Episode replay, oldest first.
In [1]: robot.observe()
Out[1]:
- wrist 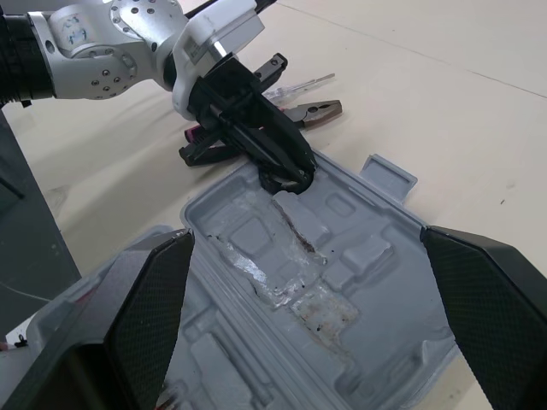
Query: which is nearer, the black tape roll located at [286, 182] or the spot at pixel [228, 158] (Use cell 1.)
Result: the black tape roll located at [286, 182]
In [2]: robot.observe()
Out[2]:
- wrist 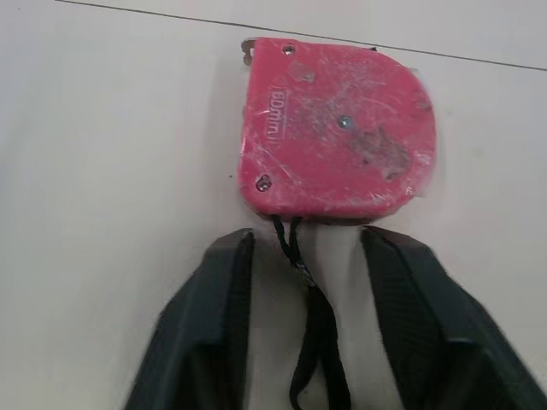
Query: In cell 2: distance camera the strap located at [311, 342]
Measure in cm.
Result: 9.0 centimeters
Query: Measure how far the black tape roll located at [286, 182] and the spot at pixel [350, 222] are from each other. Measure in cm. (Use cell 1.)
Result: 5.8 centimeters
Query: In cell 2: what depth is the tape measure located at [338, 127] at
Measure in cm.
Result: 9.7 centimeters
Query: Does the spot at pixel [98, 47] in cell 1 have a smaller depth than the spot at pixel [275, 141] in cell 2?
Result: no
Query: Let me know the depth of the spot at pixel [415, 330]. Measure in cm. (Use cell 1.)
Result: 18.5 centimeters
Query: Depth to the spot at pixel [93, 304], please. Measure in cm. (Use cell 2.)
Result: 9.1 centimeters
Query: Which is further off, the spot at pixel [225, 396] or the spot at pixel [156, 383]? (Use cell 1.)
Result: the spot at pixel [225, 396]
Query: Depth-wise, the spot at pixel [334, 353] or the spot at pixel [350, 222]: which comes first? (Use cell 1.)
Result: the spot at pixel [334, 353]
